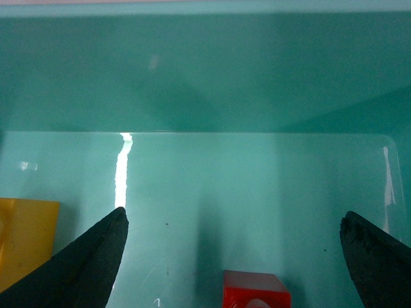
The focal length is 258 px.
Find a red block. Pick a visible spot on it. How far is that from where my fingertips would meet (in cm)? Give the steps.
Where the fingertips would meet: pixel (232, 219), depth ≈ 10.1 cm
Red block: pixel (256, 289), depth ≈ 11.5 cm
Ahead = object depth - fingertip depth = 11.5 - 10.1 = 1.4 cm
Right of the fingertips ≈ 1.2 cm
Down from the fingertips ≈ 3.5 cm
Total distance = sqrt(ahead^2 + right^2 + down^2) = sqrt(1.4^2 + 1.2^2 + 3.5^2) = 4.0 cm
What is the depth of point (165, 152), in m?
0.17
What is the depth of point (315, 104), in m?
0.13
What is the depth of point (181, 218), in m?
0.16
